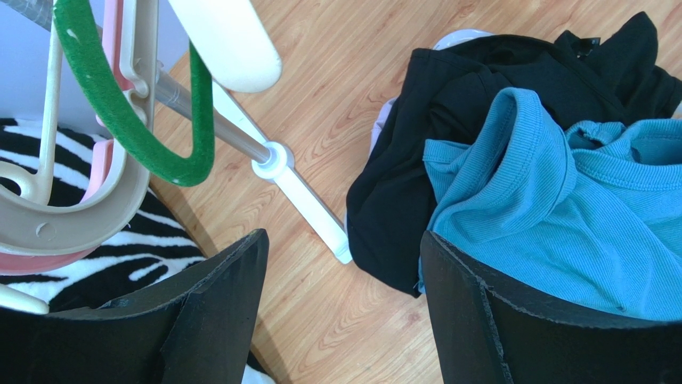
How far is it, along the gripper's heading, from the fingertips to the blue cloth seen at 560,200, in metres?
0.075 metres
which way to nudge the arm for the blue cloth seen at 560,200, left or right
right
